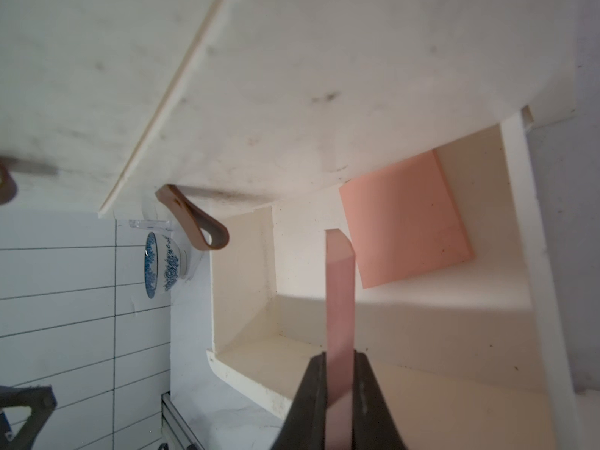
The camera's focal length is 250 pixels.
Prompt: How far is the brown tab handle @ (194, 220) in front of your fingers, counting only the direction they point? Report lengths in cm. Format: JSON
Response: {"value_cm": 3.6}

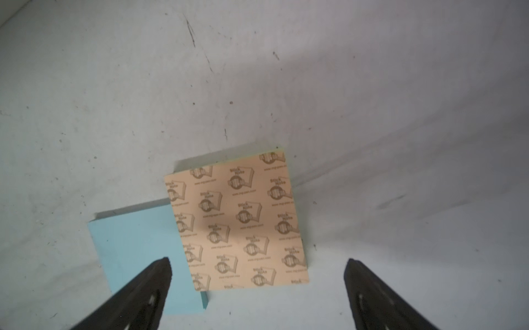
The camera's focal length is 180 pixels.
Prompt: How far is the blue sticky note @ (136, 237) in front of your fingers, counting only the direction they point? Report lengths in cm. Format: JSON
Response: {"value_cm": 3.5}

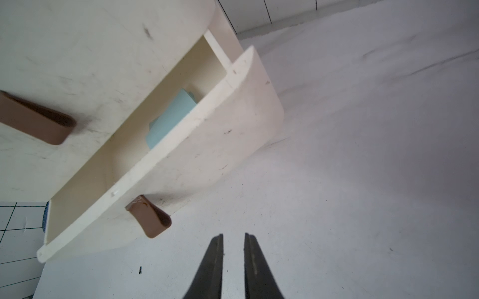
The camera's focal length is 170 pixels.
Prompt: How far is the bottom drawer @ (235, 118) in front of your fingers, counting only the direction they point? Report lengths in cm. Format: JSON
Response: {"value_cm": 4.9}

